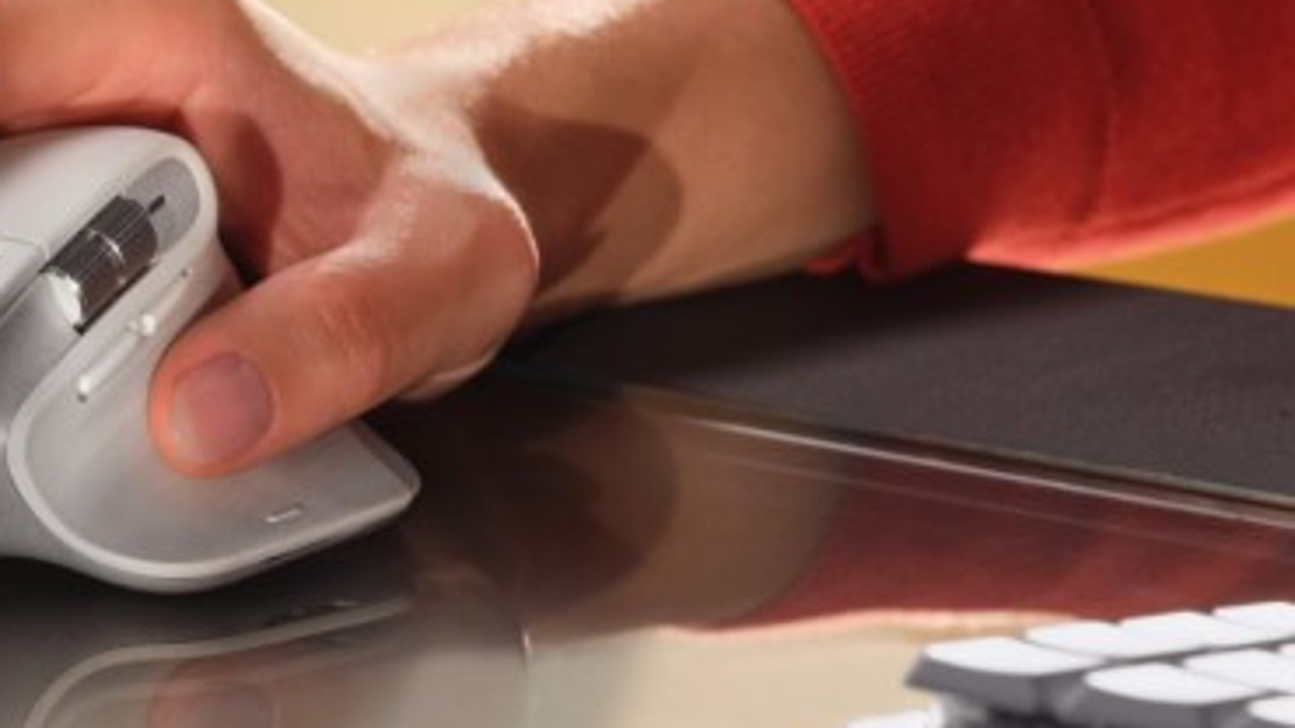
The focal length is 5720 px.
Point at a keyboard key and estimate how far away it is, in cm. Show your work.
Pixel: (1156, 701)
Opposite edges: (1065, 701), (1265, 694)
Size in the image = √((1265 − 1065)² + (701 − 694)²) = 200 px
Actual size ≈ 1.9 cm
Distance = focal length × actual size / size in the image = 5720 × 1.9 / 200 = 54.3 cm
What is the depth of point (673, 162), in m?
0.824
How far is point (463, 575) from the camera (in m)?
0.681
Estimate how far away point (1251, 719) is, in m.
0.540
